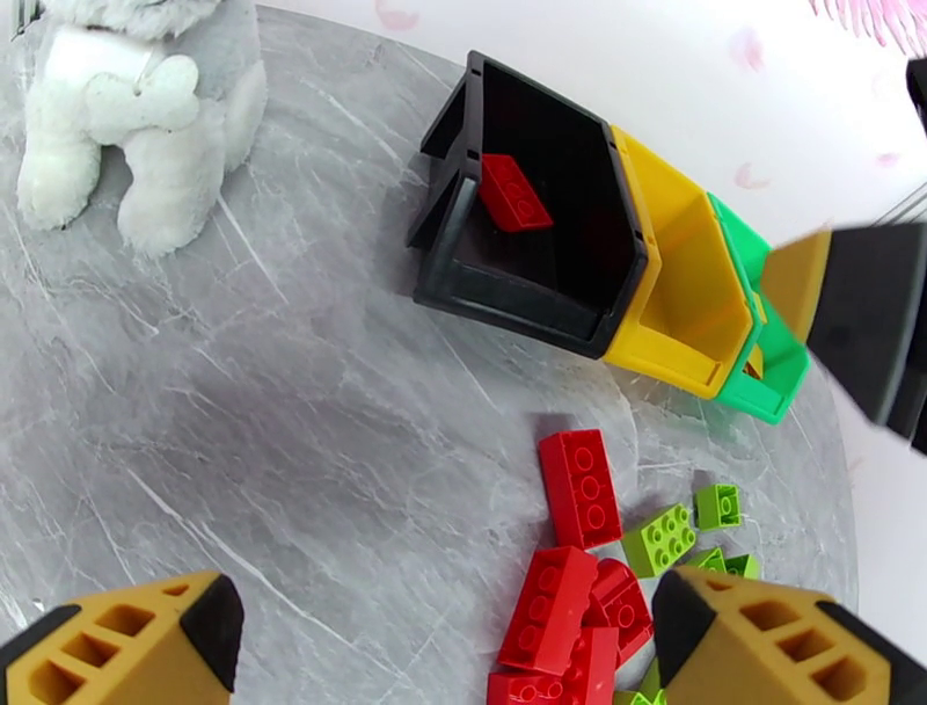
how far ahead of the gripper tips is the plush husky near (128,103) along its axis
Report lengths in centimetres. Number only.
11.0

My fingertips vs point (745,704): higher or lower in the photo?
higher

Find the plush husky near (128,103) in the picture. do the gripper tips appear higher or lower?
lower

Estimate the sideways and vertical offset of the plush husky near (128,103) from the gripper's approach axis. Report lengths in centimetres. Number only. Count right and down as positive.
[-12.8, -11.2]

